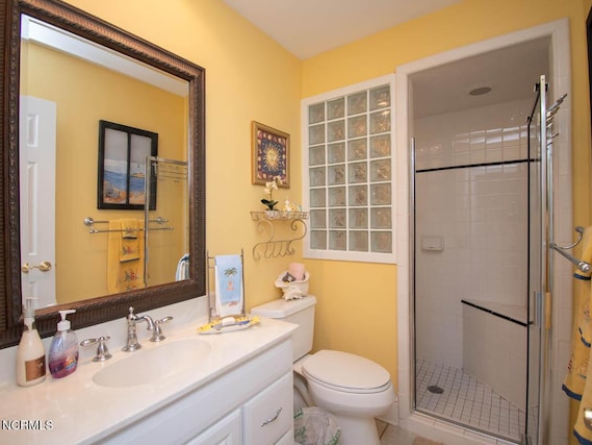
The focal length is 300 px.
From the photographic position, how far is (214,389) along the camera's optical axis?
1001 millimetres

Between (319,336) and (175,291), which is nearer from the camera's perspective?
(175,291)

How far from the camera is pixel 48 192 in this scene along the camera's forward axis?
3.35ft

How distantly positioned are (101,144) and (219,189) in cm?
57

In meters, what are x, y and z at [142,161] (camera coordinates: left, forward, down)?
(0.67, 1.28, -0.27)

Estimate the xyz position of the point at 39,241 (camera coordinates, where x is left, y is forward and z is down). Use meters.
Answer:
(0.87, 1.00, 0.06)

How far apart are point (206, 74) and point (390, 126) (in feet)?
3.73

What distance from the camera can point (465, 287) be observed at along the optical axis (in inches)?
107

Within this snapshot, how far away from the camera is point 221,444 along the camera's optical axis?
3.31 feet

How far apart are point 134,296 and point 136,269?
114 millimetres

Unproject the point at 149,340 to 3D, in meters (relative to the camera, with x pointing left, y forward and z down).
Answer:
(0.61, 1.23, 0.49)

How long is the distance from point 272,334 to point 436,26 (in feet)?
6.33

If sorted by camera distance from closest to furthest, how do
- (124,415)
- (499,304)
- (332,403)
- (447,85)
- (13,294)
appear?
(124,415) < (13,294) < (332,403) < (447,85) < (499,304)

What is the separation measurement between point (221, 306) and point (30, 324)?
0.72 metres

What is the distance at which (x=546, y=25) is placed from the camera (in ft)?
4.80

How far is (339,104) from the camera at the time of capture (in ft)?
7.00

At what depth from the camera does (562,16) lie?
1444mm

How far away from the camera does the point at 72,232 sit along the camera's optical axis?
3.54 feet

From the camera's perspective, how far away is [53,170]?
1.04 metres

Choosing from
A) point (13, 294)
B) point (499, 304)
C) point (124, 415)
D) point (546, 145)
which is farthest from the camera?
point (499, 304)

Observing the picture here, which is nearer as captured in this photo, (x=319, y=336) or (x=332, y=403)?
(x=332, y=403)

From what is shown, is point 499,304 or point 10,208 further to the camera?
point 499,304

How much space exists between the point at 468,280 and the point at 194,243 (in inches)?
96.8
